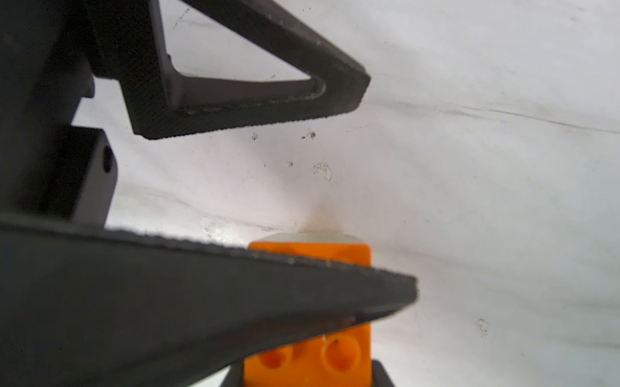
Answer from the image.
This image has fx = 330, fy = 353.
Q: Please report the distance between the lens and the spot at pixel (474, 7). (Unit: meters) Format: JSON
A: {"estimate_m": 0.228}
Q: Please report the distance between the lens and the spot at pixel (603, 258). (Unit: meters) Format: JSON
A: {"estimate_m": 0.213}
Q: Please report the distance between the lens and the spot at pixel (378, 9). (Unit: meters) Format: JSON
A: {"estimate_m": 0.229}
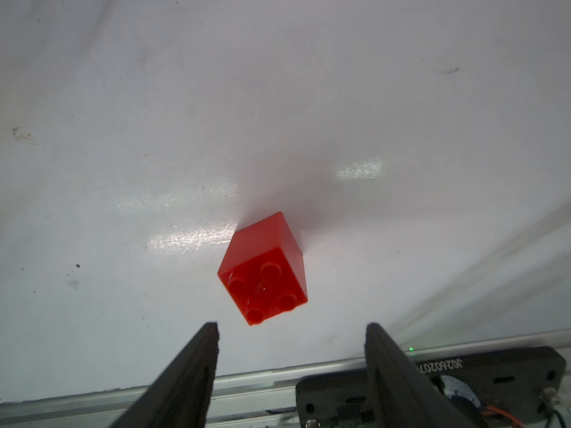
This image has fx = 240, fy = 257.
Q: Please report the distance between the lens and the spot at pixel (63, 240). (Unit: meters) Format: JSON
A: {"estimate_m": 0.147}
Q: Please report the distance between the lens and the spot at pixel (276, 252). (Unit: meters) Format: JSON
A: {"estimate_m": 0.107}
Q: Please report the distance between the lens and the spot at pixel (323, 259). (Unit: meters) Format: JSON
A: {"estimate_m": 0.153}
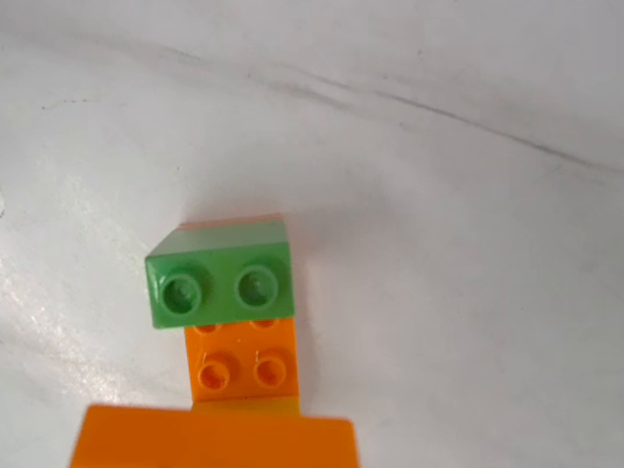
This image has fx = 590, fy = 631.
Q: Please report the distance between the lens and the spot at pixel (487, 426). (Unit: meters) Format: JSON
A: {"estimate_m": 0.184}
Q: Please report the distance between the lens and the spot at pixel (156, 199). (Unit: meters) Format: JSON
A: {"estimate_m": 0.168}
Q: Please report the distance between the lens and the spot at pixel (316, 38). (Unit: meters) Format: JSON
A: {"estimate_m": 0.166}
